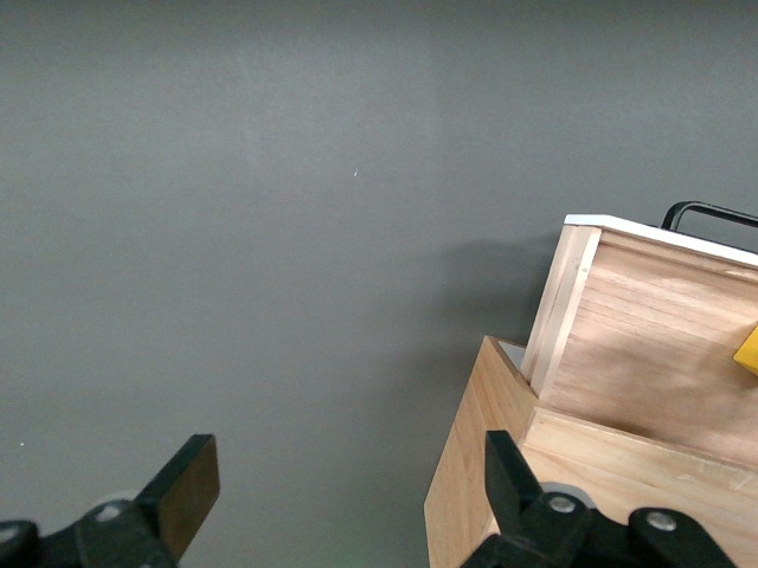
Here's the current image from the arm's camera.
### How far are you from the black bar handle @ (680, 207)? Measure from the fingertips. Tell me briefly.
Around 38.0 centimeters, I'd say.

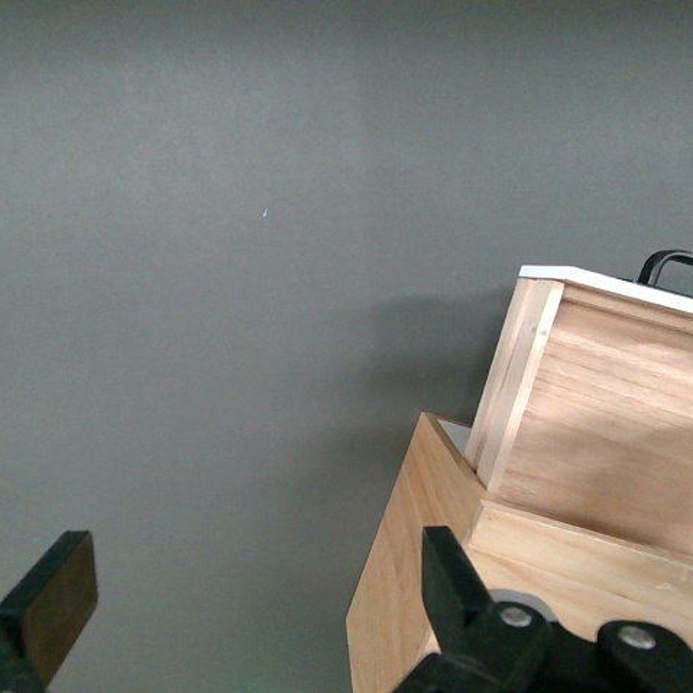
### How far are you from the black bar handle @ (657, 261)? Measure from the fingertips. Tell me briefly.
Around 38.0 centimeters, I'd say.

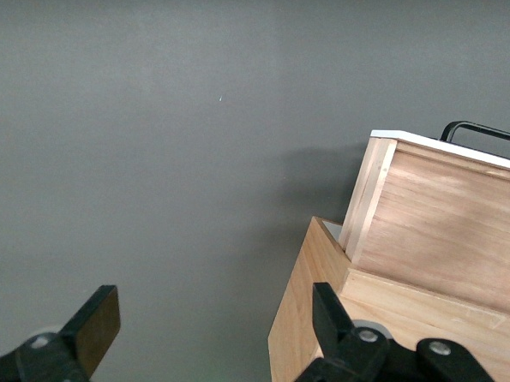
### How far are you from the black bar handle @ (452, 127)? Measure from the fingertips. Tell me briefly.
Around 38.2 centimeters, I'd say.

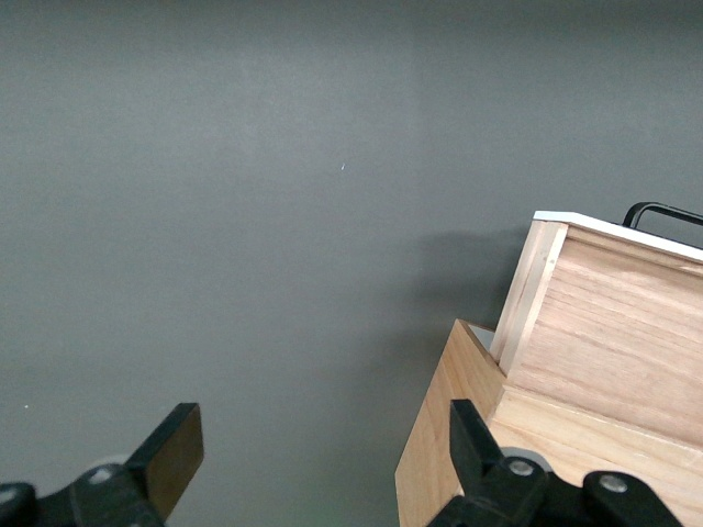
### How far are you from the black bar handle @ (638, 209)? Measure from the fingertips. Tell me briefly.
Around 38.8 centimeters, I'd say.

